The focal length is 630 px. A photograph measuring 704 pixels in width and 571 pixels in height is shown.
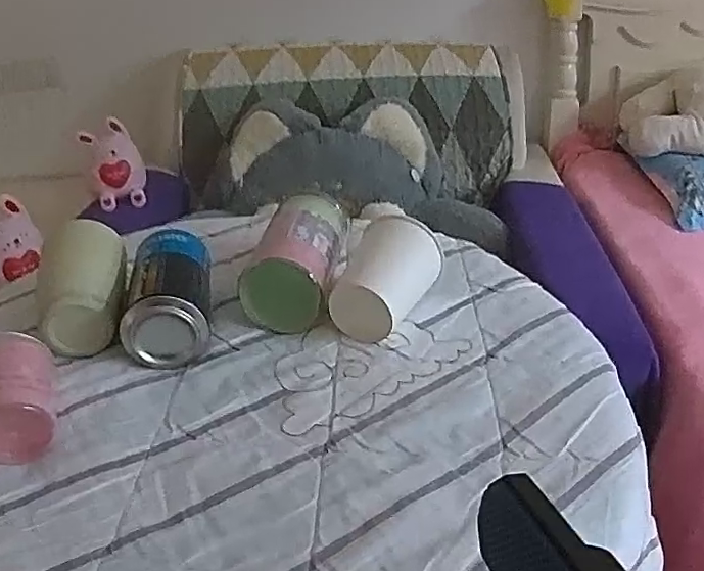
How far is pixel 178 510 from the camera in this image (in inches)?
13.07

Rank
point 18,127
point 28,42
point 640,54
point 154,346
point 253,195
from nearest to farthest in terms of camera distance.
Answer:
point 154,346, point 253,195, point 640,54, point 28,42, point 18,127

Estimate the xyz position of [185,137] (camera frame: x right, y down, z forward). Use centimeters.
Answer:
(-33.5, -30.8, 124.4)

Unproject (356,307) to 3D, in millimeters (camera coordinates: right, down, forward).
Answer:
(3, 16, 467)

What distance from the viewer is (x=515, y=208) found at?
106.2cm

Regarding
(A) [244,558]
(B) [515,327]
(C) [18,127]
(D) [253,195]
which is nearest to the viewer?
(A) [244,558]

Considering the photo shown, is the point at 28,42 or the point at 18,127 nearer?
the point at 28,42

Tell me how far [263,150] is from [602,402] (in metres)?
0.879

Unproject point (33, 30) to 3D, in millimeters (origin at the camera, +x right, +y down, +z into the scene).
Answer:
(-774, -662, 1354)

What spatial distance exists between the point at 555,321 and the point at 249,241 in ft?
1.017

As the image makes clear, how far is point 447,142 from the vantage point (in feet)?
3.944

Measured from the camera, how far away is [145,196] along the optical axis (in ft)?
3.675

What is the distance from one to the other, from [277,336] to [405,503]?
0.624ft

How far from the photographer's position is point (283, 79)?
1.228 metres

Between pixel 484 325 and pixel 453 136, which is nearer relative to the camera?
pixel 484 325

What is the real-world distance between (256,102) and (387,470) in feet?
3.321

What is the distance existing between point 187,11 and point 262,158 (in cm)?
48.0

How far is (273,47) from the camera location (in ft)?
4.231

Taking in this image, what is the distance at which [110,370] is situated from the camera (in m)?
0.444

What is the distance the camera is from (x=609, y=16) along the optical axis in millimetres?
1218

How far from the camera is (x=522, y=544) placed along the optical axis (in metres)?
0.099

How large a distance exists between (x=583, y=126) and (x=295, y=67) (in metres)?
0.658

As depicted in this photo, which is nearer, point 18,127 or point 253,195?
point 253,195
